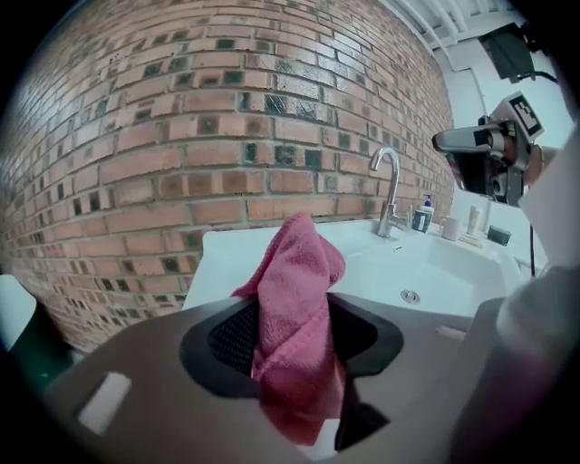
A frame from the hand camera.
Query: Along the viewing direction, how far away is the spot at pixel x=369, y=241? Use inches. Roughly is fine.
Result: 15 in
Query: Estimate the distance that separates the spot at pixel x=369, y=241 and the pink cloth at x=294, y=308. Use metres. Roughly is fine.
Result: 0.38 m
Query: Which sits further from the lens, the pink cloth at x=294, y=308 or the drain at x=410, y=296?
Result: the drain
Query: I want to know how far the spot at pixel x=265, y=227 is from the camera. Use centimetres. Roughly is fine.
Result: 33 cm
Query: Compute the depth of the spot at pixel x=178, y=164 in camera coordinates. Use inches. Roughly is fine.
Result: 9 in
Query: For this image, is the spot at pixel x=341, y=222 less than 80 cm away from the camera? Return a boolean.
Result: true
